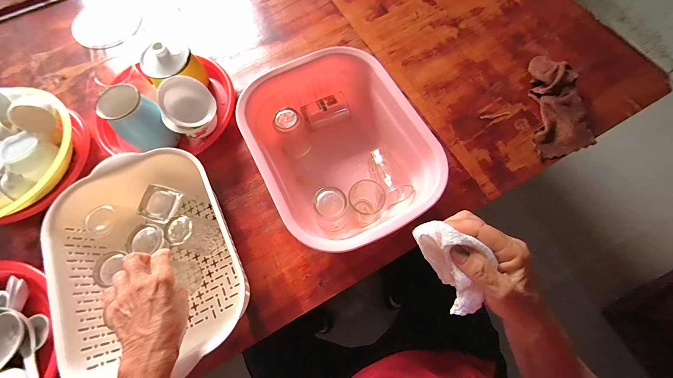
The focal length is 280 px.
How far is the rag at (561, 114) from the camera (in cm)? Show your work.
Endpoints: (540, 55), (567, 155)
Real size ~ 19.0 cm
Size in pixels = sqrt((567 - 540)**2 + (155 - 55)**2) = 104 px
Depth = focal length * real size / size in pixels = 280 * 19.0 / 104 = 51.2 cm
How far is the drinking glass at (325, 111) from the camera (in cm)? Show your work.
Endpoints: (303, 120), (347, 103)
Real size ~ 8.5 cm
Size in pixels = sqrt((347 - 303)**2 + (120 - 103)**2) = 47 px
Depth = focal length * real size / size in pixels = 280 * 8.5 / 47 = 50.6 cm
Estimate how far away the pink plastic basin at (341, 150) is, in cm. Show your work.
Endpoints: (299, 57), (387, 236)
Real size ~ 31.9 cm
Size in pixels = sqrt((387 - 299)**2 + (236 - 57)**2) = 199 px
Depth = focal length * real size / size in pixels = 280 * 31.9 / 199 = 44.9 cm
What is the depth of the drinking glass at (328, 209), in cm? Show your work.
Endpoints: (330, 187), (330, 232)
Real size ~ 6.9 cm
Size in pixels = 232 - 187 = 45 px
Depth = focal length * real size / size in pixels = 280 * 6.9 / 45 = 42.9 cm
